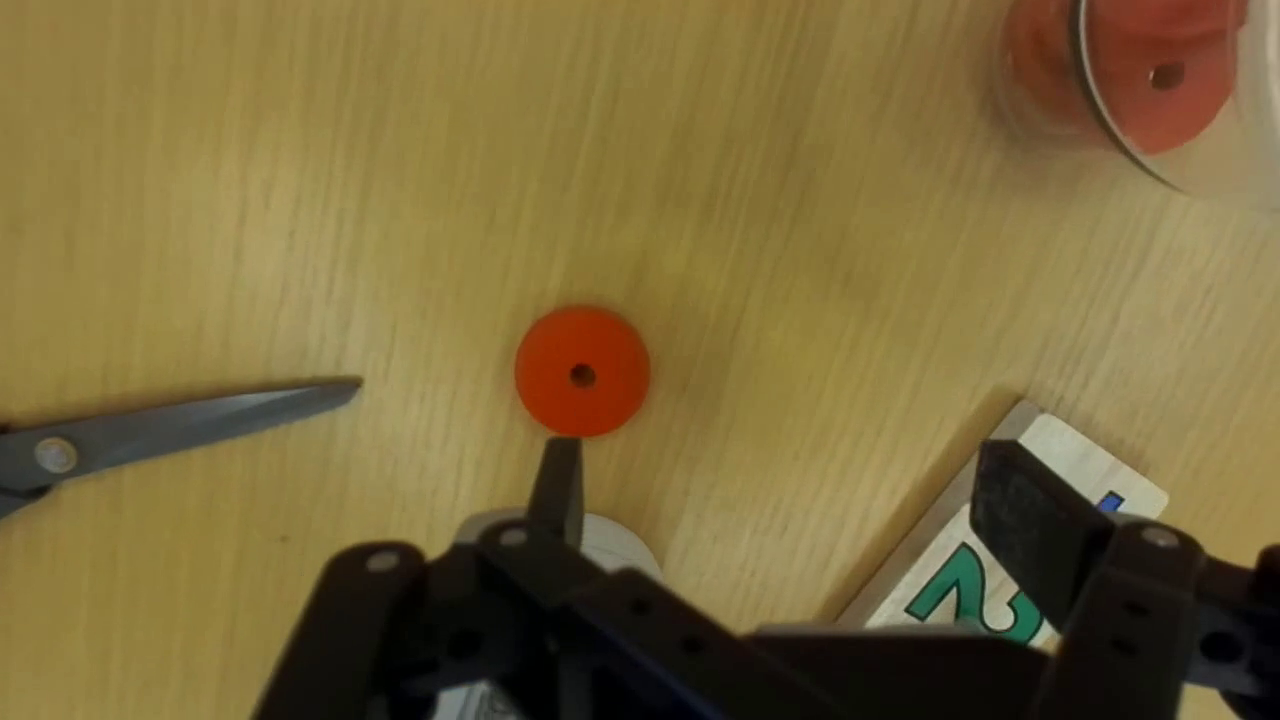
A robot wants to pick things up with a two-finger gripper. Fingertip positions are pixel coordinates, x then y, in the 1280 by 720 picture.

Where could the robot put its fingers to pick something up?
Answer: [[478, 352], [686, 372]]

